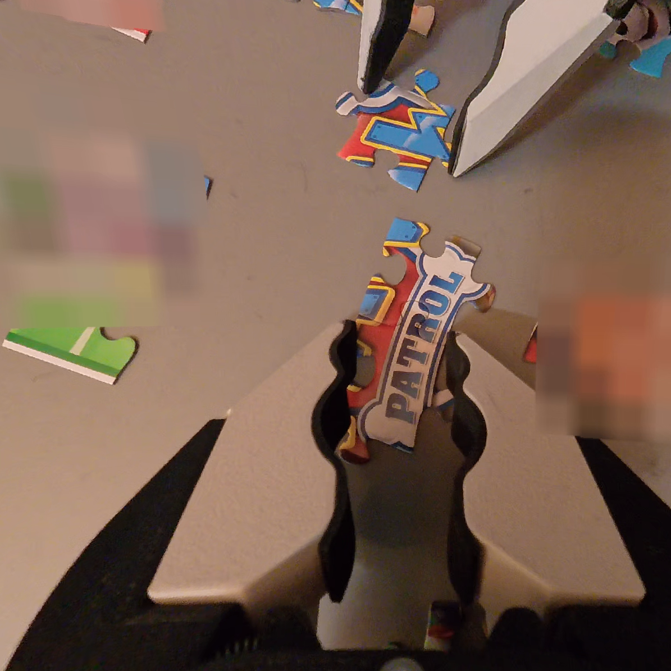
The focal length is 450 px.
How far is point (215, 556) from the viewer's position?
0.07 m

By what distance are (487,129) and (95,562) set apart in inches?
5.99

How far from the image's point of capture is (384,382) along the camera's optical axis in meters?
0.15

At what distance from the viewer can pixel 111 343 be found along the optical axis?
0.16m

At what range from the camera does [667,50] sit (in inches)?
7.10

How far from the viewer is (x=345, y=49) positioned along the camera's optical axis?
7.43 inches

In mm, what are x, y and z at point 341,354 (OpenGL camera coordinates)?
(3, -6, -124)

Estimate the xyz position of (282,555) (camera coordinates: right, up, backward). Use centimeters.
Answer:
(-0.8, -3.3, -6.7)

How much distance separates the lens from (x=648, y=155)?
167 millimetres

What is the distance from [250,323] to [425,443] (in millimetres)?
71

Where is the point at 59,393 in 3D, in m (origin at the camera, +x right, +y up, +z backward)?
(-0.084, -0.020, -0.156)

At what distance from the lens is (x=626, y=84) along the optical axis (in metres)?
0.18

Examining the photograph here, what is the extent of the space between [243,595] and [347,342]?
2.97 inches

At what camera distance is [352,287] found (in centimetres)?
16.0

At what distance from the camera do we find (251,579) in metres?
0.06
